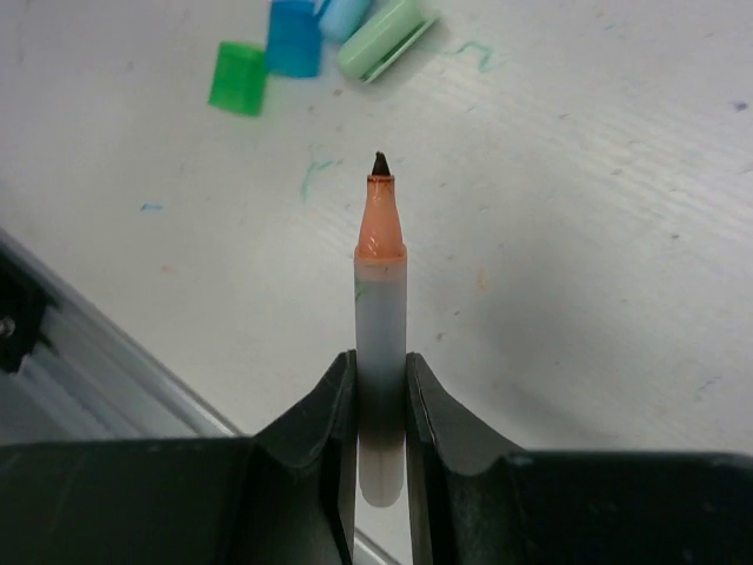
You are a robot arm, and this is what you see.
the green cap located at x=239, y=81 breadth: 2.5 centimetres
